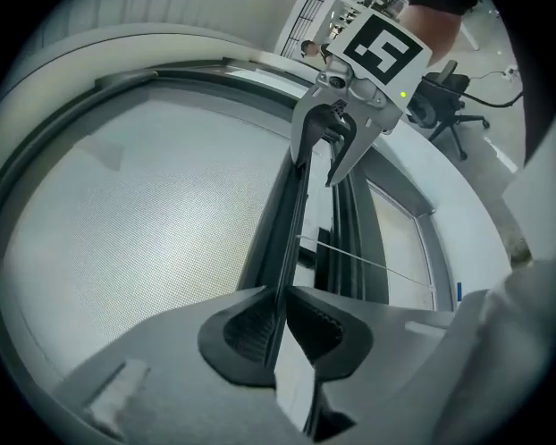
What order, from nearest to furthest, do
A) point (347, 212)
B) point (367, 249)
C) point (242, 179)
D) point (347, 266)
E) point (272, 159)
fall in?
point (347, 266)
point (367, 249)
point (347, 212)
point (242, 179)
point (272, 159)

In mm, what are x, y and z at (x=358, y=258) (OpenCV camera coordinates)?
(113, 51, 170)

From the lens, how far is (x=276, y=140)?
365 millimetres

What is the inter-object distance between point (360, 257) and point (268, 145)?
0.342m

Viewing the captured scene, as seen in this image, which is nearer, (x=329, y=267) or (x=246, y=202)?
(x=329, y=267)

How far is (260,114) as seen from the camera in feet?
1.145

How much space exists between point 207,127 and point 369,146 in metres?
0.379

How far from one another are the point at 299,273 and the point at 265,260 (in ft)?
0.281

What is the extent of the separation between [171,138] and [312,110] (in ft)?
1.029

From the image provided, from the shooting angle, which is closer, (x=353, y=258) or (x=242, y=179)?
(x=353, y=258)

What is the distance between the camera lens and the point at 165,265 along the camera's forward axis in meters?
0.140

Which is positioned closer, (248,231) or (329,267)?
(329,267)

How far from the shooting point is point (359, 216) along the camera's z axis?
21.4 cm

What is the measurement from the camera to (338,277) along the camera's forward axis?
16.1 centimetres

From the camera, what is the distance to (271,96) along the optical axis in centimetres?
32.6

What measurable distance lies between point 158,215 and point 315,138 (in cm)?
25.7

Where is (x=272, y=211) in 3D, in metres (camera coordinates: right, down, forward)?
(-0.006, -0.011, 0.133)

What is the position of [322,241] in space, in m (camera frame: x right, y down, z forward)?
(0.068, 0.030, 0.200)

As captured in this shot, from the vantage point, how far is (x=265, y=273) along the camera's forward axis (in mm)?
109

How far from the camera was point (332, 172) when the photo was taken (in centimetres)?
16.6

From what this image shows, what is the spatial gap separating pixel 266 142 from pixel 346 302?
1.282 feet

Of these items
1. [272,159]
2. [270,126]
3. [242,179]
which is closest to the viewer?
[242,179]

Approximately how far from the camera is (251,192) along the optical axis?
24.0 cm
